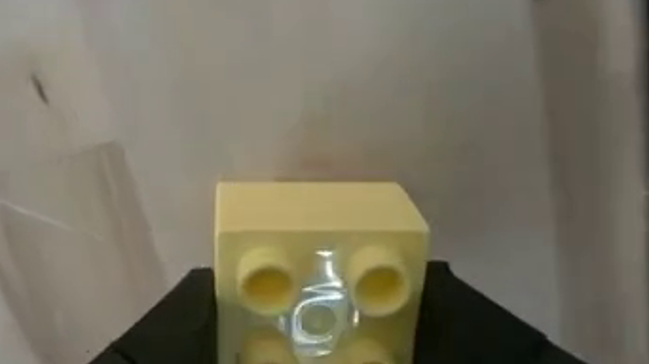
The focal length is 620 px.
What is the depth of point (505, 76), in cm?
11.4
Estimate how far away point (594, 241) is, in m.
0.125
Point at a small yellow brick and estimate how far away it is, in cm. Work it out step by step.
Position in the image: (319, 241)
Endpoints: (217, 292), (420, 292)
Span in the image = 420 - 217 = 203 px
Actual span: about 3.1 cm
Depth = focal length * actual span / span in the image = 620 * 3.1 / 203 = 9.5 cm
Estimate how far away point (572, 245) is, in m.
0.126
